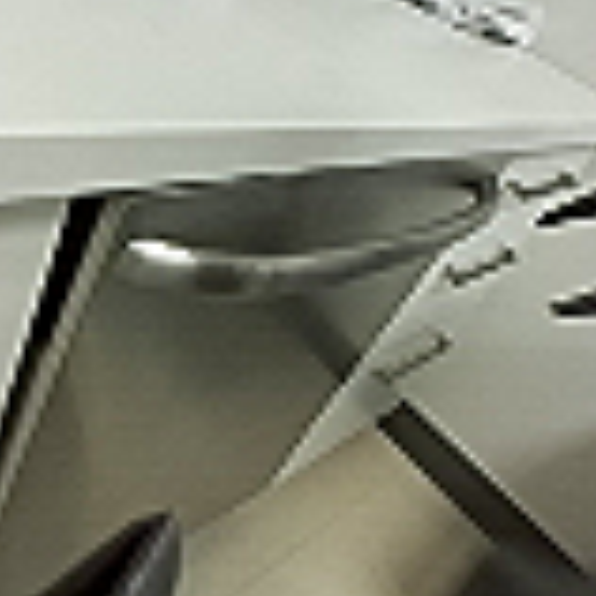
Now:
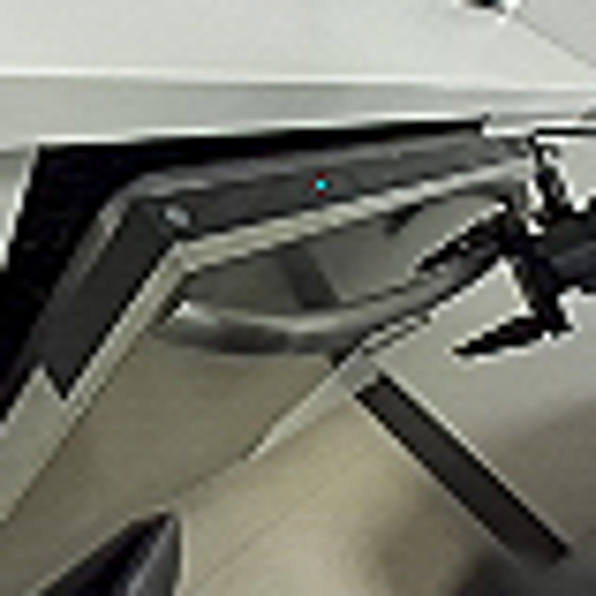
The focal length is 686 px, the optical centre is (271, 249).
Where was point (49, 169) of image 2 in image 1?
[80, 209]
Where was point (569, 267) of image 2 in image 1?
moved
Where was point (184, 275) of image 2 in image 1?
moved
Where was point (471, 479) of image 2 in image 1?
[492, 506]
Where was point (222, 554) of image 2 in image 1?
[242, 577]
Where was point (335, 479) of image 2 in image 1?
[355, 504]
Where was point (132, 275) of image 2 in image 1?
moved
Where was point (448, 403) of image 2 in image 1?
[468, 430]
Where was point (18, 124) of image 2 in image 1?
[54, 173]
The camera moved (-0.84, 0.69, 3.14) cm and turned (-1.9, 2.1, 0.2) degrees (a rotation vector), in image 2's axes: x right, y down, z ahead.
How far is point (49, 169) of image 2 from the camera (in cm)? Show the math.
Same point in image 1: (80, 209)
Lens distortion: small
Without the rotation = (80, 209) rotated by (1.9, -2.1, -0.2) degrees = (52, 186)
Shift in y = 186 - 169 = 17 px
Pixels from centre = 186 - 249 = -63 px
Depth = (focal length * move down - pixels from centre * move ahead) / shift = (686 * 0.69 - (-63) * 3.14) / 17 = (473.34 - (-197.82)) / 17 = 671.16 / 17 = 39.5 cm
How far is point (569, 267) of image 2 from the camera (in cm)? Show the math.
Same point in image 1: it moved, so can't triangulate
Depth by eye: about 60.1 cm
